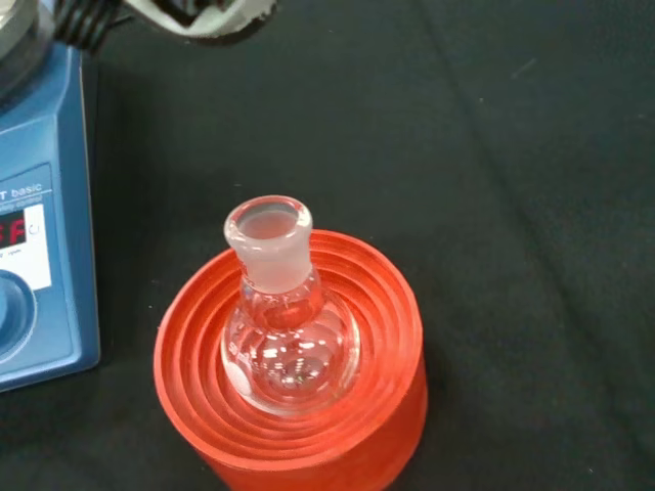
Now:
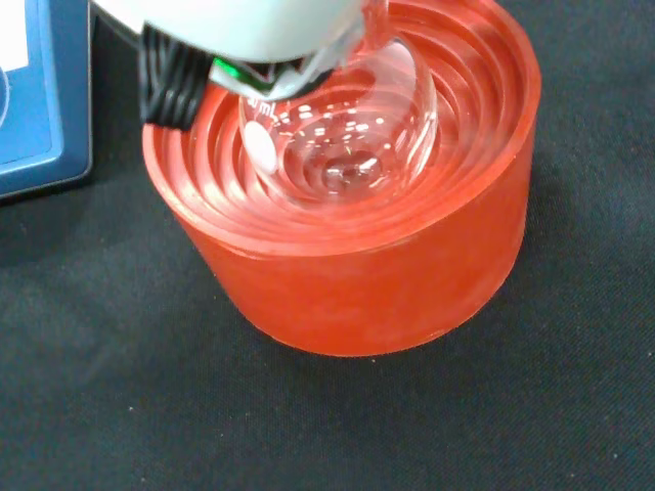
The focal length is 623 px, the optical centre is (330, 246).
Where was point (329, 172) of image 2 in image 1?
[284, 381]
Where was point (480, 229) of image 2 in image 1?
[389, 434]
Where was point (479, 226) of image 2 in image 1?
[388, 433]
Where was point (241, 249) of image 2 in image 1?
[229, 463]
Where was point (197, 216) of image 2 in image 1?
[197, 436]
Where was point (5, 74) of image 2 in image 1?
[33, 292]
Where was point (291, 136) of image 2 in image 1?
[257, 365]
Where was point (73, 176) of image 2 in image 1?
[87, 366]
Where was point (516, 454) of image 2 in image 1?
out of view
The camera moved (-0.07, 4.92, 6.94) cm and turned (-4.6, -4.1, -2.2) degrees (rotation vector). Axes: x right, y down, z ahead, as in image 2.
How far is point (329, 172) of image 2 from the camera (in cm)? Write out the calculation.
Same point in image 1: (284, 381)
Lens distortion: small
Without the rotation = (284, 381) rotated by (4.6, 4.1, 2.2) degrees = (325, 328)
Shift in y = 328 - 172 = 156 px
Pixels from centre = 328 - 246 = 82 px
Depth = (focal length * move down - pixels from centre * move ahead) / shift = (623 * 4.92 - 82 * 6.94) / 156 = (3065.16 - 569.08) / 156 = 2496.08 / 156 = 16.0 cm
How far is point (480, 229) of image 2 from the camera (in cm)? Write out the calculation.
Same point in image 1: (389, 434)
Lens distortion: small
Without the rotation = (389, 434) rotated by (4.6, 4.1, 2.2) degrees = (426, 385)
Shift in y = 385 - 229 = 156 px
Pixels from centre = 385 - 246 = 139 px
Depth = (focal length * move down - pixels from centre * move ahead) / shift = (623 * 4.92 - 139 * 6.94) / 156 = (3065.16 - 964.66) / 156 = 2100.5 / 156 = 13.5 cm
